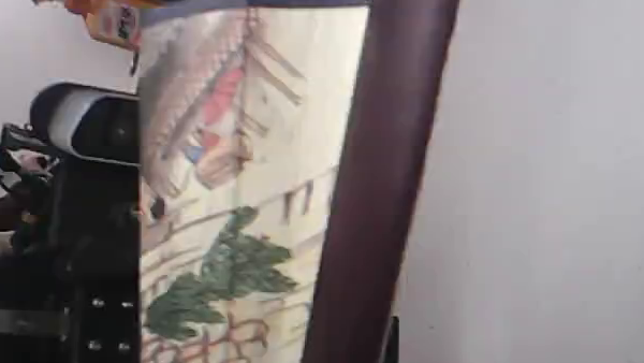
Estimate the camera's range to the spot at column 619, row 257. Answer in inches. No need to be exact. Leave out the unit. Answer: 13
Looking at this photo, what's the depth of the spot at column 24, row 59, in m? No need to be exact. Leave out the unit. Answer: 3.38
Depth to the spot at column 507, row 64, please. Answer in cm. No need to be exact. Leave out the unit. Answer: 45
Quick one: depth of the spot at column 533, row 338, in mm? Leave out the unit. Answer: 367
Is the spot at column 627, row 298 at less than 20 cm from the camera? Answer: no
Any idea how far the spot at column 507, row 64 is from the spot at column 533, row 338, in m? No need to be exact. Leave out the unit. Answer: 0.14
